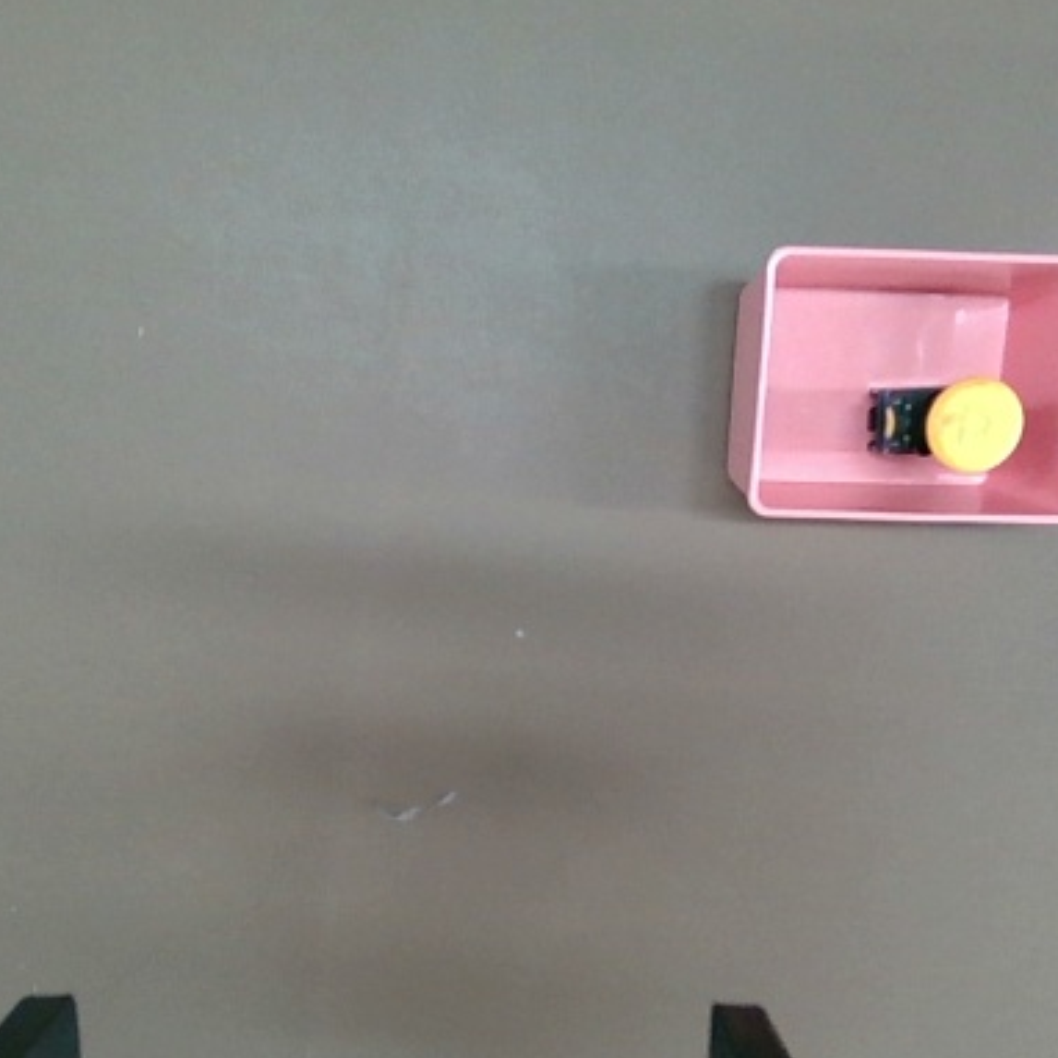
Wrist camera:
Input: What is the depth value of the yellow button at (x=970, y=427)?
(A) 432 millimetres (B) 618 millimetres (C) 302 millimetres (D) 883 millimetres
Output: (A)
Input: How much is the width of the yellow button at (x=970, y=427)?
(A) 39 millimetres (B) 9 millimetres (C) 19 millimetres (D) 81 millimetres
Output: (A)
